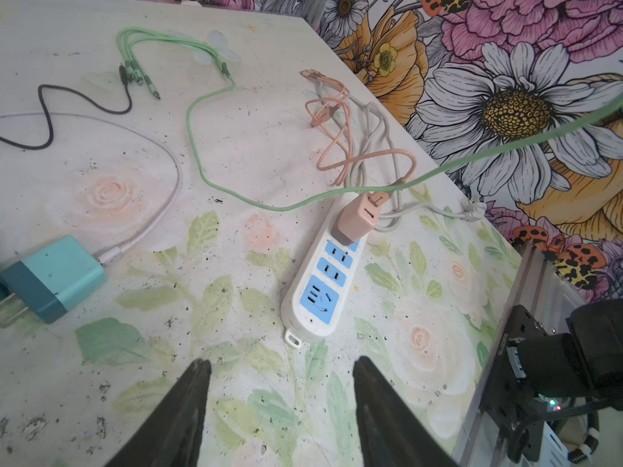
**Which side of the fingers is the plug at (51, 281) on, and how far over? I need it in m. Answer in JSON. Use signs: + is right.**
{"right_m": -0.154}

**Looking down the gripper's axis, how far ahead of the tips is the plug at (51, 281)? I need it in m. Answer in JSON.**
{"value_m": 0.084}

